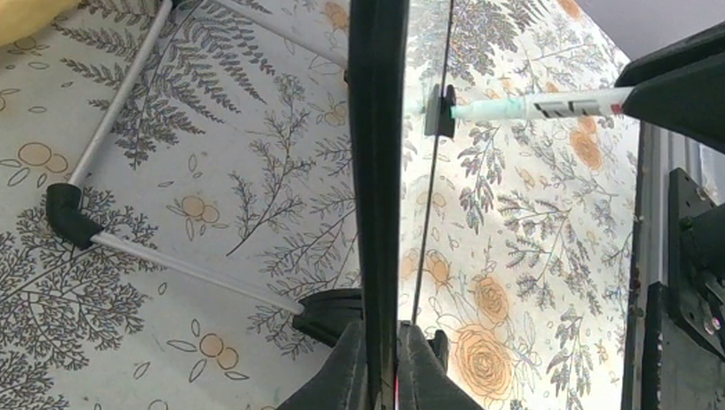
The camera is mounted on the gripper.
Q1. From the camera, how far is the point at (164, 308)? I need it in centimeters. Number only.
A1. 22.5

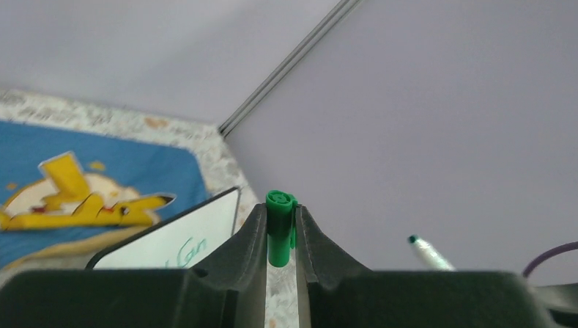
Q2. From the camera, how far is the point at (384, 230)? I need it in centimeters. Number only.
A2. 82.0

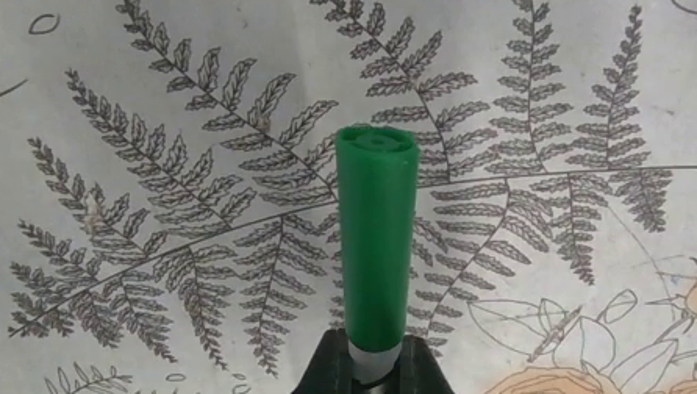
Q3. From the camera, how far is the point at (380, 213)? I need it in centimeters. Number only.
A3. 9.7

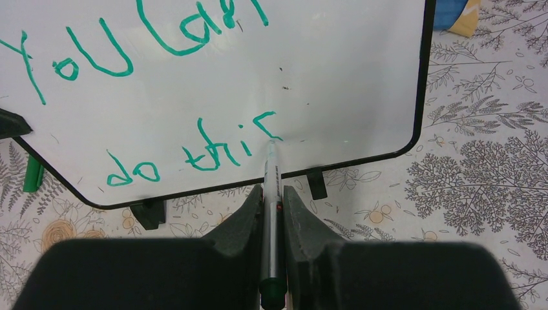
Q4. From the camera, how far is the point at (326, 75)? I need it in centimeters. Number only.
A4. 18.7

